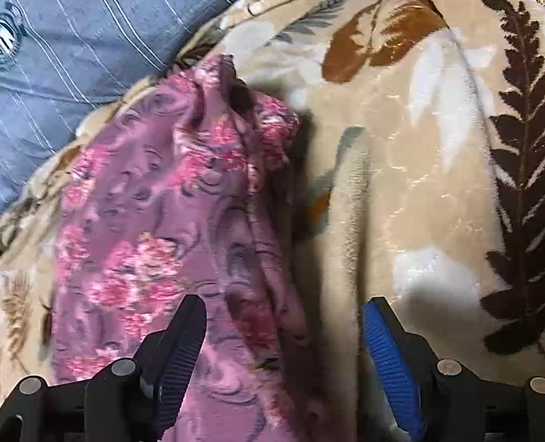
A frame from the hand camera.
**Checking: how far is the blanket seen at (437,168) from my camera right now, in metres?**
I'd estimate 0.152 m.

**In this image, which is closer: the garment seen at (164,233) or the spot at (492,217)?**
The spot at (492,217) is the nearer one.

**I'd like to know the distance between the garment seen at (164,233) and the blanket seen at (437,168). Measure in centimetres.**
Close to 14.5 cm.

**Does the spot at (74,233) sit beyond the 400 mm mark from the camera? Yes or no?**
no

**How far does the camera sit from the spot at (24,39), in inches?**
About 16.7 in.

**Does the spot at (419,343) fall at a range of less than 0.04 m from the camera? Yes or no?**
no

